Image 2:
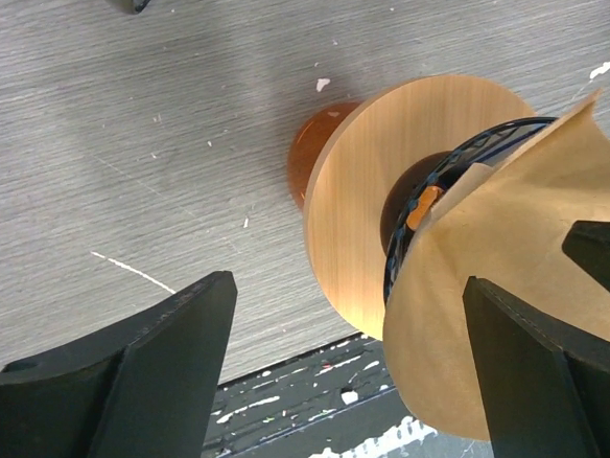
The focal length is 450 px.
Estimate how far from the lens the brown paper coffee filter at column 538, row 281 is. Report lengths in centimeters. 13.1 cm
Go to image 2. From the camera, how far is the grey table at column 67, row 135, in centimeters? 28.0 cm
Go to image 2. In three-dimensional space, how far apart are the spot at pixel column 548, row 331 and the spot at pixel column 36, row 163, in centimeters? 28.8 cm
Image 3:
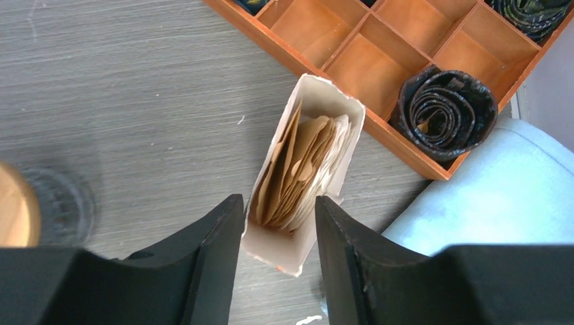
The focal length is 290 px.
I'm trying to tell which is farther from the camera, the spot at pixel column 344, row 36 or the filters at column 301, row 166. the spot at pixel column 344, row 36
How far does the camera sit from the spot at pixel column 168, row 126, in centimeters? 34.1 cm
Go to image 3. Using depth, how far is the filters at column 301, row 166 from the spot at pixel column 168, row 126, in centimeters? 18.7 cm
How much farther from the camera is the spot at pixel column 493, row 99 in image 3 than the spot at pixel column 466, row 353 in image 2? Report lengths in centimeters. 15.0 cm
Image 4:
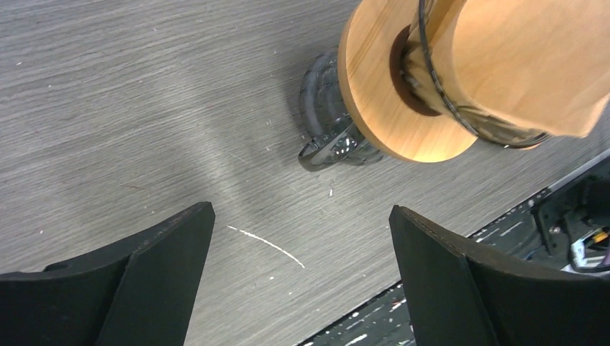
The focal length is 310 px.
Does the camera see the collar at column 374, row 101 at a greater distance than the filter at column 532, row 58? yes
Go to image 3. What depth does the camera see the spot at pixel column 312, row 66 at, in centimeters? 29.9 cm
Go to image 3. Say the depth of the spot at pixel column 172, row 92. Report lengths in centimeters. 34.2 cm
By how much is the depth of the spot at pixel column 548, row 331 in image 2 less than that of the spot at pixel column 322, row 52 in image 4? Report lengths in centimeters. 18.8 cm
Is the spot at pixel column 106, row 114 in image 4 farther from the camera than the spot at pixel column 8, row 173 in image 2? no
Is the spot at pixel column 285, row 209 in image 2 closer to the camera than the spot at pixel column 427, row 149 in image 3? no
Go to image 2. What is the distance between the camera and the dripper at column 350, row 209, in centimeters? 17.8 cm
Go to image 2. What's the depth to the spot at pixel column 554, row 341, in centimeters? 8.4 cm
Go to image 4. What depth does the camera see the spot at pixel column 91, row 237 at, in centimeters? 22.7 cm
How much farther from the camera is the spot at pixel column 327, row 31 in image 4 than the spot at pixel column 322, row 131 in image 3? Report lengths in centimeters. 5.5 cm
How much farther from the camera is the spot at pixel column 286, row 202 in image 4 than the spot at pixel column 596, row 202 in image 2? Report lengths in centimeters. 16.5 cm
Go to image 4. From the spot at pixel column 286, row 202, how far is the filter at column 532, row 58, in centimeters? 20.1 cm
